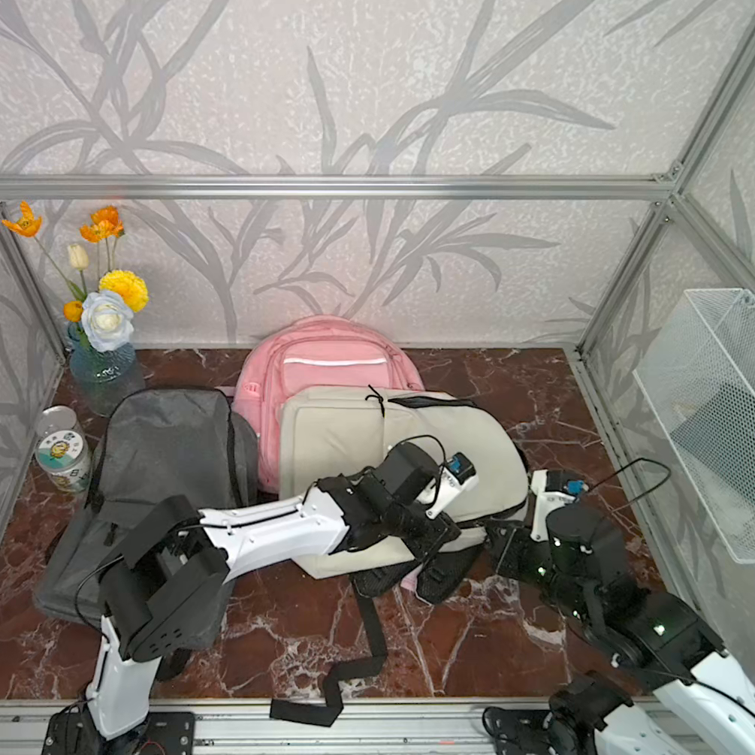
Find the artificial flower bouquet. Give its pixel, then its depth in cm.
(104, 306), 82.0 cm
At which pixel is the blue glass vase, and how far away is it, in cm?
(90, 364), 103.5 cm
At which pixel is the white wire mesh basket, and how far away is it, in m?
(744, 418), 0.679 m
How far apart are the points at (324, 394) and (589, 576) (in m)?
0.567
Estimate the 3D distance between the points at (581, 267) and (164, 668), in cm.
105.8
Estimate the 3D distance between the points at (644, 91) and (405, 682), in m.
0.973
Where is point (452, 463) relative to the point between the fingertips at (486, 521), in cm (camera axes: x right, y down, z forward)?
-5.6, -8.4, -3.3
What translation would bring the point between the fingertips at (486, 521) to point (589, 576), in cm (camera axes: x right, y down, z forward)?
3.1, 0.7, -21.4
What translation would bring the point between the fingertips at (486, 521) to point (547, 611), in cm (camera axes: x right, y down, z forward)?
12.8, 16.3, 9.7
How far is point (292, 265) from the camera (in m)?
1.117
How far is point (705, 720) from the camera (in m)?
0.479
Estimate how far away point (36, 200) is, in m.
0.994
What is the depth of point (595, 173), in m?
0.972
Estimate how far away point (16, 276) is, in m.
1.084
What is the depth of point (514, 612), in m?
0.866
